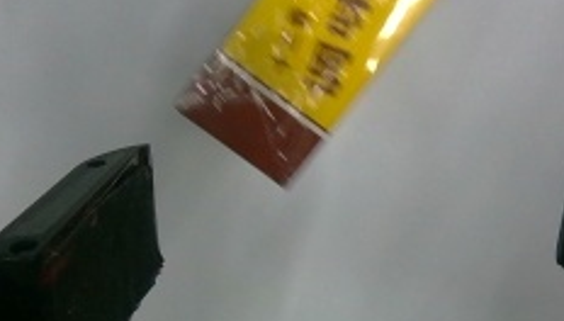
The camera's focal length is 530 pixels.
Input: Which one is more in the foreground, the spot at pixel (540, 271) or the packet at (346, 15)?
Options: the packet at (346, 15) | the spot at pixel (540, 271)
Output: the packet at (346, 15)
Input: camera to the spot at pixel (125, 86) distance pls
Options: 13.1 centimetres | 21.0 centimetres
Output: 21.0 centimetres
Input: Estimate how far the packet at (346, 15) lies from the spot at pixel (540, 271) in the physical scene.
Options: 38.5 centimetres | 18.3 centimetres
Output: 18.3 centimetres
